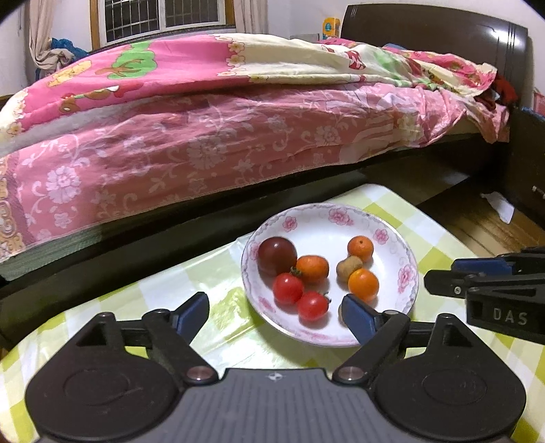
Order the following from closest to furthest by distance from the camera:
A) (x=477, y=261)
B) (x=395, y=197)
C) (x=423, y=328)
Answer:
(x=423, y=328), (x=477, y=261), (x=395, y=197)

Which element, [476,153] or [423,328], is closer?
[423,328]

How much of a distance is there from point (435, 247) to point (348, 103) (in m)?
0.24

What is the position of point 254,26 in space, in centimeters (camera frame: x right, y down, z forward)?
(-19.3, -206.3, 211.2)

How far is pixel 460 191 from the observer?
955 mm

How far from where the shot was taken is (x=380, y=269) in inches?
10.60

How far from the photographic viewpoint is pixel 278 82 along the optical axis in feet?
0.99

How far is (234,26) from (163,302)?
296.7 cm

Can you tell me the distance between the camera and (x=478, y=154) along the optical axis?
0.71 metres

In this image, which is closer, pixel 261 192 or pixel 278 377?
pixel 278 377

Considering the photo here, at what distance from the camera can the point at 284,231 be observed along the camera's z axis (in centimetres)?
30.9

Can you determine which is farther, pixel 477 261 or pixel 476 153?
pixel 476 153

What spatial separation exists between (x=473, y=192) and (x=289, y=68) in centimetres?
114.5

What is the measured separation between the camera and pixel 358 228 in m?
0.31

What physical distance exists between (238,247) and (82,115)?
0.823ft

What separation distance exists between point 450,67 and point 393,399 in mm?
1465

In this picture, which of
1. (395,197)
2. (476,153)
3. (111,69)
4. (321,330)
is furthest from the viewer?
(476,153)

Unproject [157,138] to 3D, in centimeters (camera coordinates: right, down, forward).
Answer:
(-12.1, -8.9, 24.2)

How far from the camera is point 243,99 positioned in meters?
0.28

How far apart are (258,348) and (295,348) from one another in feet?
0.12

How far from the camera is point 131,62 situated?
0.27 metres

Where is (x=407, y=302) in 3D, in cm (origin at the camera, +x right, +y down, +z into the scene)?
(12.9, 7.5, 21.0)

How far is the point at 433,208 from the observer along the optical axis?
854 mm
